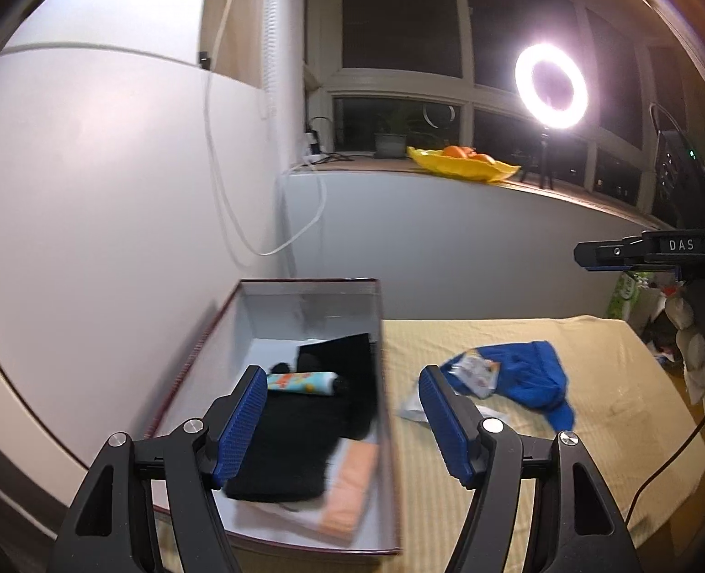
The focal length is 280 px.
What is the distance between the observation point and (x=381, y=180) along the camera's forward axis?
0.60 metres

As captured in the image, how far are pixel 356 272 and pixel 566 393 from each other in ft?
1.80

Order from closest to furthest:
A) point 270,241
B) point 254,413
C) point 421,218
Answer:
point 254,413 < point 270,241 < point 421,218

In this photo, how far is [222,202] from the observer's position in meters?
0.36

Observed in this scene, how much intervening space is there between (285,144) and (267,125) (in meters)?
0.12

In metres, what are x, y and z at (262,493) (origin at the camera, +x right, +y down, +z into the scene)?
(-0.063, 0.147, 0.153)

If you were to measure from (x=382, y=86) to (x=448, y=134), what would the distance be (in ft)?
1.31

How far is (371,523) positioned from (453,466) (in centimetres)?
19.6

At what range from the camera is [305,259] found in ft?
2.30

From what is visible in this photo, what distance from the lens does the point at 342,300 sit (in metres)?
0.38

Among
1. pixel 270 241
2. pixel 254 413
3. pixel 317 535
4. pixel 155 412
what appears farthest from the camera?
pixel 270 241

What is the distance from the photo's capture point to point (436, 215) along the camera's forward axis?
2.078 feet

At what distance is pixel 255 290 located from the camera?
1.209 feet

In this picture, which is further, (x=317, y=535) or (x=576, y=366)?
(x=576, y=366)

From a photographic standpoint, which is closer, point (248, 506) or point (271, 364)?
point (248, 506)

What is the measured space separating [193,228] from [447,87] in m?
1.35

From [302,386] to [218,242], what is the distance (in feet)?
0.76

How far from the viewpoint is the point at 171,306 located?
0.838 feet

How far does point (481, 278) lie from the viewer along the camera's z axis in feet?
2.31

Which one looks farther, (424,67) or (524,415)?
(424,67)

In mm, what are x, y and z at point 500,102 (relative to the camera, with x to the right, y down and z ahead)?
(758, -941, 1064)

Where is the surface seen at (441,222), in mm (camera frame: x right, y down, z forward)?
(213, -153, 641)

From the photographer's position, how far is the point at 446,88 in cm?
106.0
